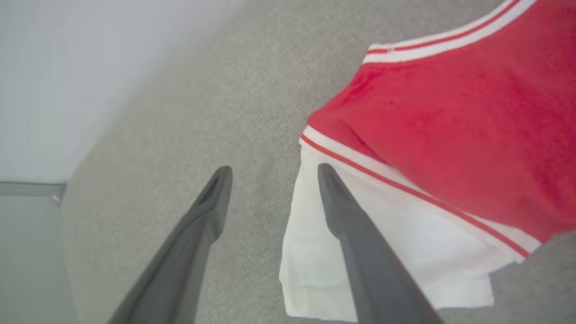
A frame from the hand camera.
Answer this for the image: point <100, 287> closer to the camera than point <407, 162>?
no
If I'm looking through this camera, how far away is point <136, 186> in meters?
0.246
Tell me how far into the scene point <484, 242> sits, measured from the camera. [meters]
0.136
From the camera's point of view, is point <389, 254> more than 0.1 meters away?
no
Is distance camera to point <276, 145> smaller than 0.1 meters?
no
dist point <100, 287> to point <276, 145> in meters?
0.265
